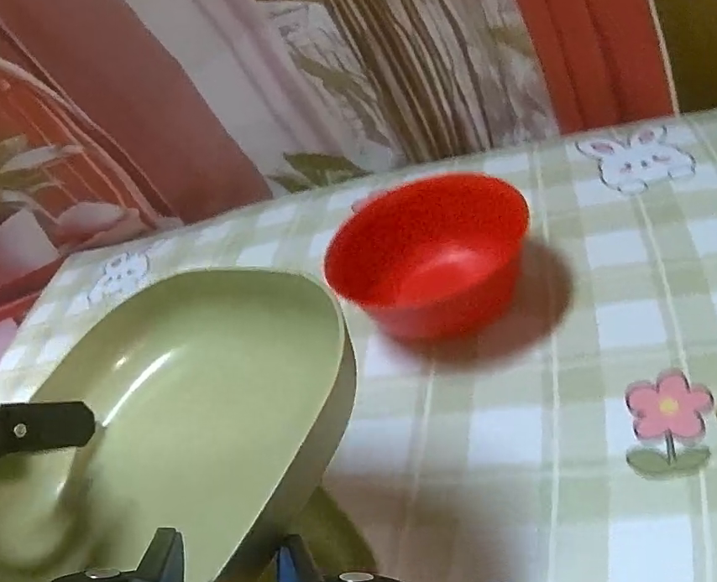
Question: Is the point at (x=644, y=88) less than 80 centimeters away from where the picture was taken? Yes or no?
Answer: Yes

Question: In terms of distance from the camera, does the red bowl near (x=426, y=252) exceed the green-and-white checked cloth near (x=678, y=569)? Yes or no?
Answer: Yes

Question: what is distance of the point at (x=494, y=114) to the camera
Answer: 51.6 centimeters

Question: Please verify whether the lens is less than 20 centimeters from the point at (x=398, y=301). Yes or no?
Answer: No

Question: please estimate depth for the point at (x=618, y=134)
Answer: 44.5 centimeters

